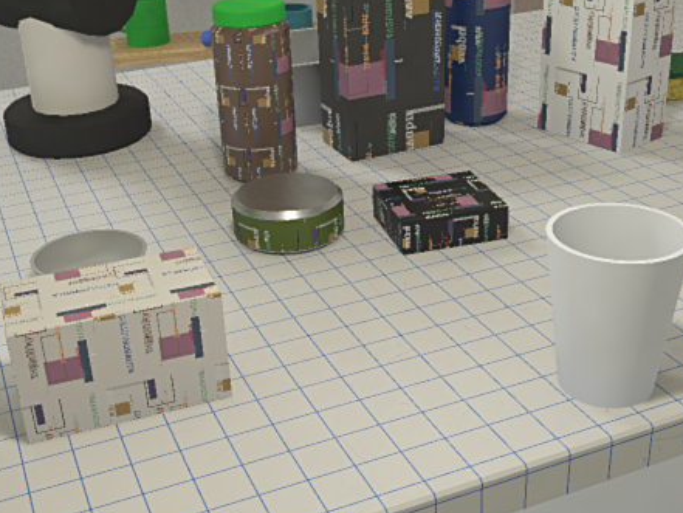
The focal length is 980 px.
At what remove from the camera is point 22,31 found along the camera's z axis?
0.914 m

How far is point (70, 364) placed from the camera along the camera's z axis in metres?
0.519

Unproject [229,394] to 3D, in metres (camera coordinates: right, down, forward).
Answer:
(-0.064, 0.079, 0.562)

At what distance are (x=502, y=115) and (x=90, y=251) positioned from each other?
1.439 feet

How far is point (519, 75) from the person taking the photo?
111.3 cm

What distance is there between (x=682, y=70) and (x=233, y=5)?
0.479 metres

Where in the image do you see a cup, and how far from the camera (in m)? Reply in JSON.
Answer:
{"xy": [614, 298], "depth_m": 0.501}

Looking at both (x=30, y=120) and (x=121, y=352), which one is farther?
(x=30, y=120)

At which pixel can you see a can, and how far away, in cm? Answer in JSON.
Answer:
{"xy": [288, 213], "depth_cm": 70.9}

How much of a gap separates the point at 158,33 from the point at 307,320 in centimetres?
148.4

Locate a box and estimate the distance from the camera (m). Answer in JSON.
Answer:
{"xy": [440, 213], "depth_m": 0.713}

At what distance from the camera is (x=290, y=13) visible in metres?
2.014

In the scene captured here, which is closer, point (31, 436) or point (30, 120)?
point (31, 436)

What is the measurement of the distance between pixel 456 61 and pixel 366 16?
132 mm

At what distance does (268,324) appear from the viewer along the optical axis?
0.635m

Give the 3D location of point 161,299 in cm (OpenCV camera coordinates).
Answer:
(-9.6, 2.3, 52.7)

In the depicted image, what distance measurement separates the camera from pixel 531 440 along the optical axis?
0.517m

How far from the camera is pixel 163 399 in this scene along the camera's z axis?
1.796 ft

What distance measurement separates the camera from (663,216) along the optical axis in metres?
0.538
